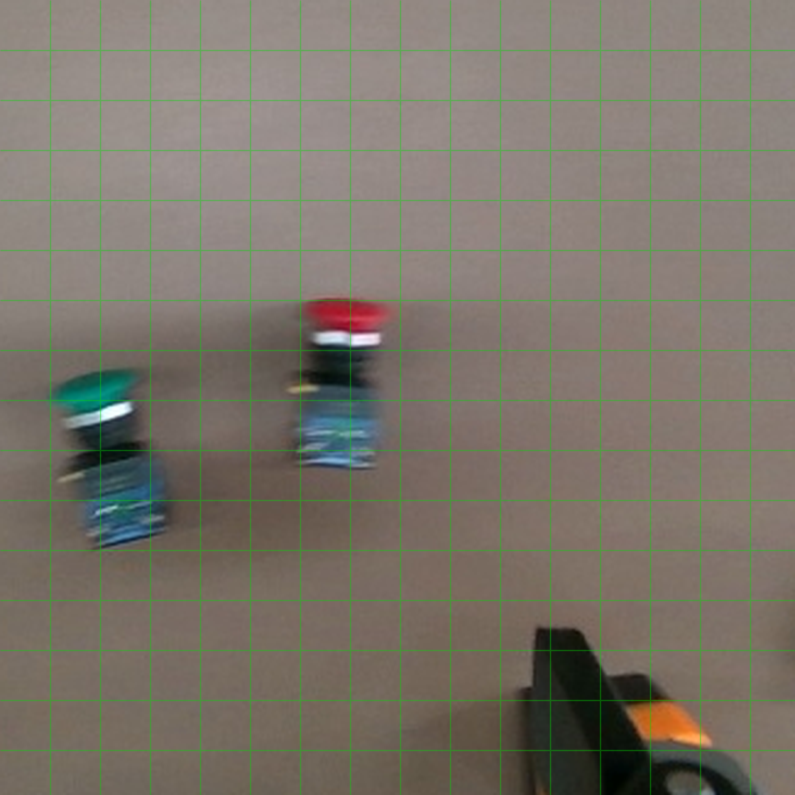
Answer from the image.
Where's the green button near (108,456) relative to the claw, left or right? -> left
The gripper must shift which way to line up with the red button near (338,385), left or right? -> right
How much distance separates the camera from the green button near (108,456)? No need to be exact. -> 17 inches
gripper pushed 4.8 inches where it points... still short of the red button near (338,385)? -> yes
